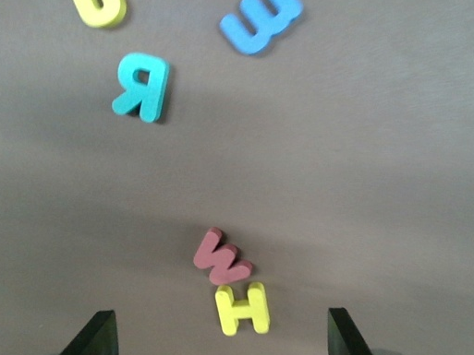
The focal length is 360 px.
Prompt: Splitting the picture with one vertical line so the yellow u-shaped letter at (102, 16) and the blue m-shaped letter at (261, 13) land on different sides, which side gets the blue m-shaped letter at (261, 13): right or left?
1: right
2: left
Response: 1: right

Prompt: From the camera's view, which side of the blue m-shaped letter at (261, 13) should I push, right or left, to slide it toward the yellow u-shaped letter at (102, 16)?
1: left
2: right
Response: 2: right

